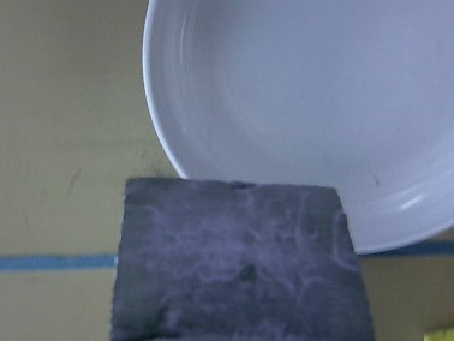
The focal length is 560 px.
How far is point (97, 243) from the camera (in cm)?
32.1
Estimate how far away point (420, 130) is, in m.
0.287
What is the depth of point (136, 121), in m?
0.290
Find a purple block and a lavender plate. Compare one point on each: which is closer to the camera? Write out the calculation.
Purple block: at (238, 291), depth ≈ 11.6 cm
Lavender plate: at (364, 51), depth ≈ 27.1 cm
Compare the depths: 11.6 < 27.1
Closer to the camera: purple block
